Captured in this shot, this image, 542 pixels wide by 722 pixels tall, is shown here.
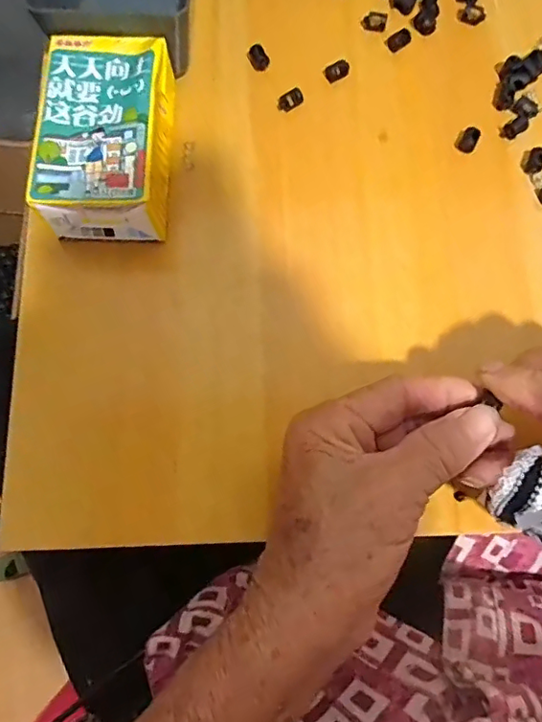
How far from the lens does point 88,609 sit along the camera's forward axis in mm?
343

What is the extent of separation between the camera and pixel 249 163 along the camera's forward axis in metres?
0.322

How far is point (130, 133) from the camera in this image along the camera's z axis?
276mm

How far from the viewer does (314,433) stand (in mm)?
220

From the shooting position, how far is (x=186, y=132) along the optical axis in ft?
1.070

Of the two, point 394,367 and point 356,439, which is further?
point 394,367

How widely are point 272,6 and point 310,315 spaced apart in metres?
0.219

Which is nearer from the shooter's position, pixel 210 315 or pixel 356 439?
pixel 356 439

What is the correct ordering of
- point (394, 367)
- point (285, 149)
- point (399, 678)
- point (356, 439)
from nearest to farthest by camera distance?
point (356, 439)
point (399, 678)
point (394, 367)
point (285, 149)

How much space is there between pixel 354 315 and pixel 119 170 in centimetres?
14.5

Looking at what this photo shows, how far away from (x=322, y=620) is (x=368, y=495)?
0.150ft

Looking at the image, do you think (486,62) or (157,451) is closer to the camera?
(157,451)

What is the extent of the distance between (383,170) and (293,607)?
0.250 metres

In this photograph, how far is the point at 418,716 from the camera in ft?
0.755

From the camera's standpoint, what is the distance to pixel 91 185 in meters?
0.269

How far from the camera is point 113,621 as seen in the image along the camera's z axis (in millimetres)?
347

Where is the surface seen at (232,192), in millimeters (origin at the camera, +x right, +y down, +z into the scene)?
(-23, -100, 317)

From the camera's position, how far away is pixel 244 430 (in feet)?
0.923

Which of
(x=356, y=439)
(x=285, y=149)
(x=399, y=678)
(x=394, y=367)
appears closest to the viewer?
(x=356, y=439)

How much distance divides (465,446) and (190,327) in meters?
0.156

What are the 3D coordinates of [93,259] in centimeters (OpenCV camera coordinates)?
(-10.0, -5.8, 30.2)

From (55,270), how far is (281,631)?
22.1 centimetres

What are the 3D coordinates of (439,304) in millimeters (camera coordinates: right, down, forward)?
(95, -32, 302)
